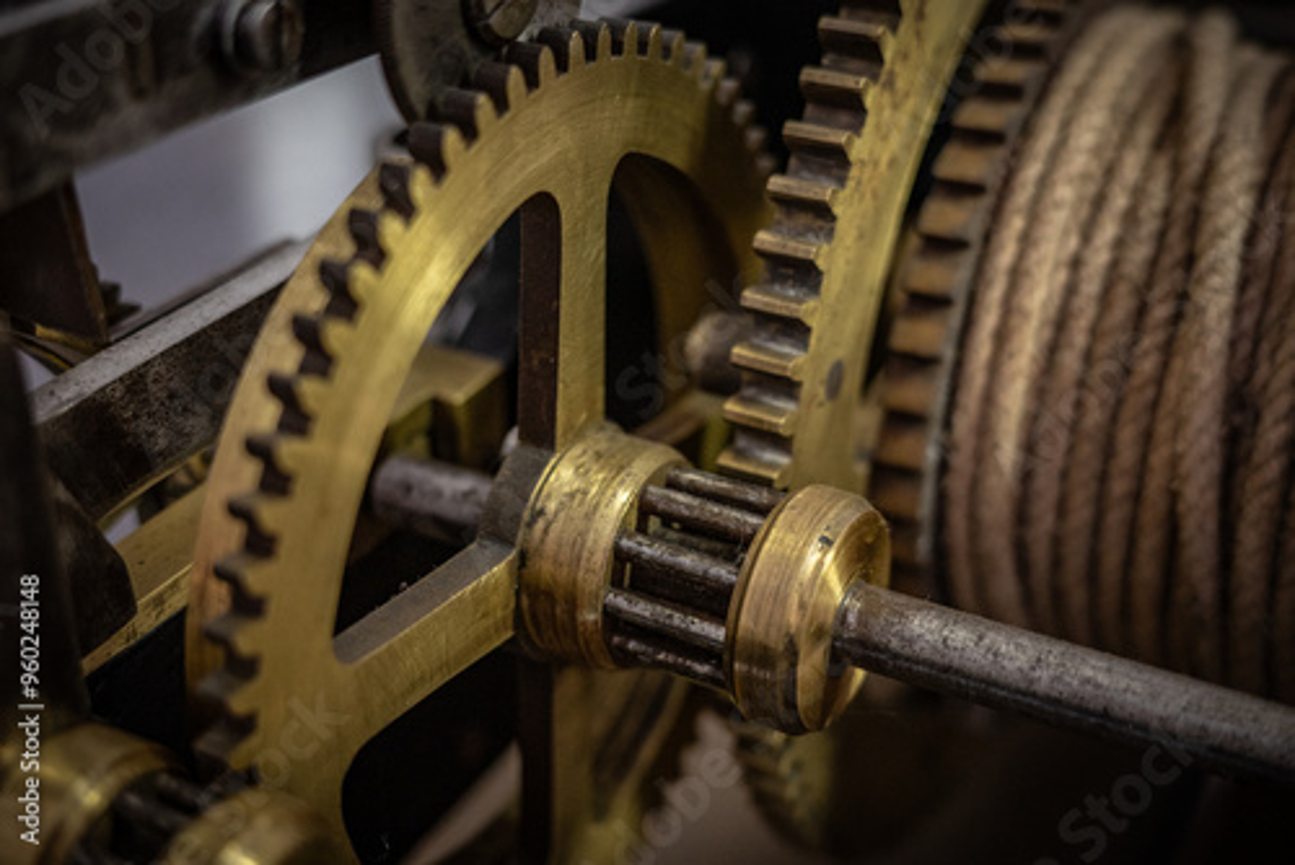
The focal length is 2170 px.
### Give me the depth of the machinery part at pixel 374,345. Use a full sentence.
The distance from the camera to the machinery part at pixel 374,345 is 49.4 cm.

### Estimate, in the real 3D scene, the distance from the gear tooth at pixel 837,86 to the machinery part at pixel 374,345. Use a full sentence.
In the real scene, the gear tooth at pixel 837,86 and the machinery part at pixel 374,345 are separated by 16.2 cm, point to point.

